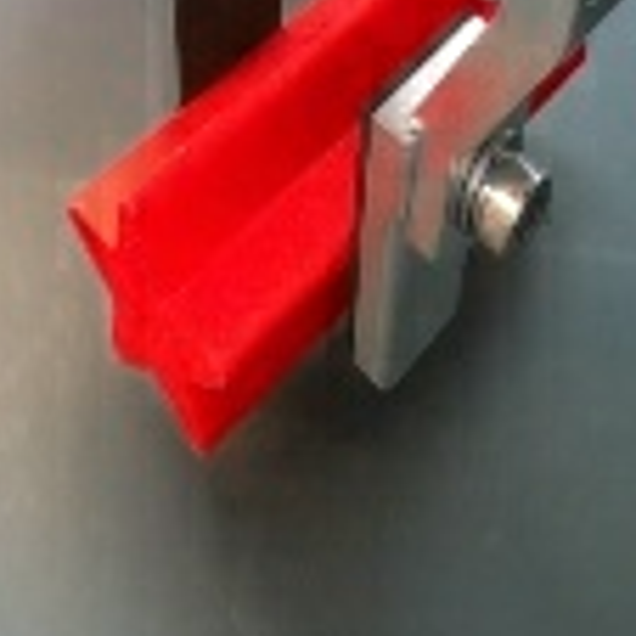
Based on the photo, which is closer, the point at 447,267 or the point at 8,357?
the point at 447,267

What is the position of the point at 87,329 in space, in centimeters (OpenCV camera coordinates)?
(-4.4, 0.2, 16.7)

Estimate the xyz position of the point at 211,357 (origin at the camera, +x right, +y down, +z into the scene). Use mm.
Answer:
(-16, 5, 132)

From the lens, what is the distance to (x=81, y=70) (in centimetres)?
20.5

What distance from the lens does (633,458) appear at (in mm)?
155

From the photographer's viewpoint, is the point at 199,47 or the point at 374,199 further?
the point at 199,47

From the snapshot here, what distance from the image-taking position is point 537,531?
148 mm

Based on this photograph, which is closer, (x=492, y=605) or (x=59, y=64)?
(x=492, y=605)

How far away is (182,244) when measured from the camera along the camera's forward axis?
140mm

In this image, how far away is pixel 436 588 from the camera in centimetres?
14.2

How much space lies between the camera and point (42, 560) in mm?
143

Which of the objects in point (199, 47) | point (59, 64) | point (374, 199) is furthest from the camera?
point (59, 64)

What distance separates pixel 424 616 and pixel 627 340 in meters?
0.060

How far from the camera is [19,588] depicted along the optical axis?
5.51 inches

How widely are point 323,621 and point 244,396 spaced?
0.098 ft

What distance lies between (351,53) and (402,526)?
6.2 centimetres

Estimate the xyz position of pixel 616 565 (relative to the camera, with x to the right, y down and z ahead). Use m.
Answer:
(0.049, 0.031, 0.145)

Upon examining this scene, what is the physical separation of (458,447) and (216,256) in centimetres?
5.0

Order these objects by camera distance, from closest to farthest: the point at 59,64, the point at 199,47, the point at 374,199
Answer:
the point at 374,199, the point at 199,47, the point at 59,64

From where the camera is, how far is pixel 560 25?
10.7 cm

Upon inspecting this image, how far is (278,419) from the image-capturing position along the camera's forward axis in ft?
0.517

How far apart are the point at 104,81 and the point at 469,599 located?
12.2cm

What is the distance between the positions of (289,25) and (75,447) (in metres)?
0.067
